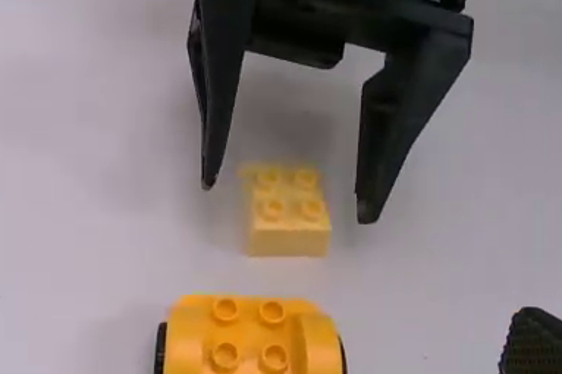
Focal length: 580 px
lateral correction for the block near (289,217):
Right
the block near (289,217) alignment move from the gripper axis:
1.0 inches to the right, then 2.4 inches down
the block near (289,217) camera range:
9.2 inches
